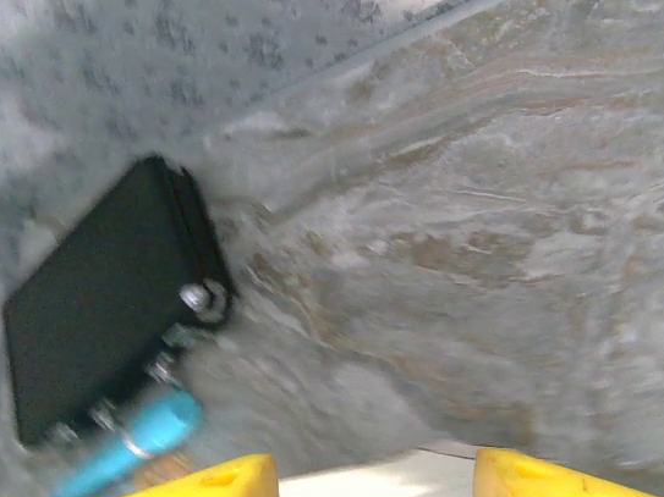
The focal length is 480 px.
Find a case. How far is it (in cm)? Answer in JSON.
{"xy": [137, 280], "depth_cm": 45.9}
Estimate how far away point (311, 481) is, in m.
0.39
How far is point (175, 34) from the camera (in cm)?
45.9
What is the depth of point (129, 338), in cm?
44.7
